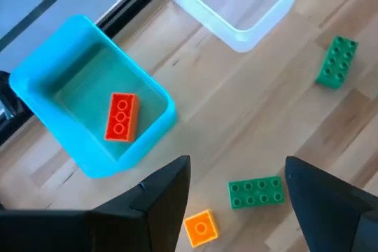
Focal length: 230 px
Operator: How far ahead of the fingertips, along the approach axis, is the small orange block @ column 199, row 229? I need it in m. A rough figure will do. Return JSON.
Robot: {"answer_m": 0.11}
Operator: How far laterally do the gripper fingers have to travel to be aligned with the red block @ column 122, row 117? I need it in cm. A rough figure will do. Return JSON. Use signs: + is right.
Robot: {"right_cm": -14}
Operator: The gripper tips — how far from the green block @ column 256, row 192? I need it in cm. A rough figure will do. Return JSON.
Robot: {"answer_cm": 17}
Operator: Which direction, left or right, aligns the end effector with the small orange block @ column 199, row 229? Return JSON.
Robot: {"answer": "left"}
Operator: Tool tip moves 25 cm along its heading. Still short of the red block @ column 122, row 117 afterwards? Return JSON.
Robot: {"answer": false}
